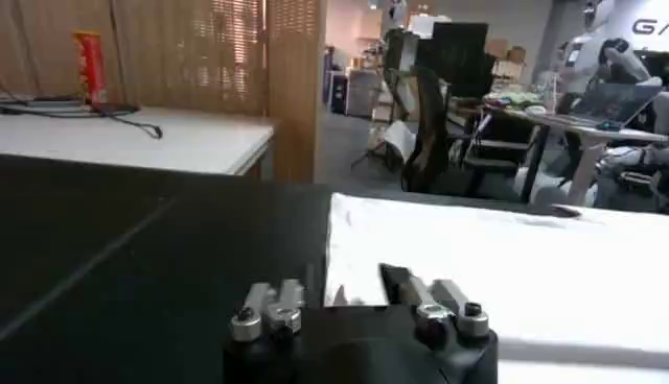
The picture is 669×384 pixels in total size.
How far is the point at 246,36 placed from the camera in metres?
1.208

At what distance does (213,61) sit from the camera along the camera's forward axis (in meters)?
1.236

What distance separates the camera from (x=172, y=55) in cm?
123.2

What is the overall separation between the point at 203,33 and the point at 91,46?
34.4cm

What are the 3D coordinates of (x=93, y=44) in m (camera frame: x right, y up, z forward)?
(-0.739, 0.459, 1.060)

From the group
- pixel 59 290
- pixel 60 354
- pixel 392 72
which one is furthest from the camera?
pixel 392 72

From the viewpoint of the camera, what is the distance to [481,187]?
158.4 cm

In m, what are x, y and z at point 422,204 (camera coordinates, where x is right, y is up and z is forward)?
(0.135, -0.017, 0.515)

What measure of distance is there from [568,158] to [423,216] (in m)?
3.111

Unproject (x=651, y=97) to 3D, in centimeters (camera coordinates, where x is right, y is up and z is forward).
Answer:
(150.0, 44.6, 161.3)

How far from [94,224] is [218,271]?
17.7 centimetres

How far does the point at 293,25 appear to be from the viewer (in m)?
1.025

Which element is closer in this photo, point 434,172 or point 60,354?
point 60,354

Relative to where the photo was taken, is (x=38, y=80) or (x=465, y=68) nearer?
(x=38, y=80)

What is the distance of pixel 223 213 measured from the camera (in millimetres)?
439

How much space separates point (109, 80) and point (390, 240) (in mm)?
1327

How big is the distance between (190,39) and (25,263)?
1111 mm

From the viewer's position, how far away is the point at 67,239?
13.95 inches

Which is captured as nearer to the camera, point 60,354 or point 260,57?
point 60,354

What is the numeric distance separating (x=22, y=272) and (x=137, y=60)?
3.845 ft

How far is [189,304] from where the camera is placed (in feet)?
0.922

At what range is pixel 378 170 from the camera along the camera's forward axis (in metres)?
3.513

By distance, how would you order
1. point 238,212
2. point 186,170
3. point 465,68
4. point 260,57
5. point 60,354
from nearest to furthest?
point 60,354, point 238,212, point 186,170, point 260,57, point 465,68
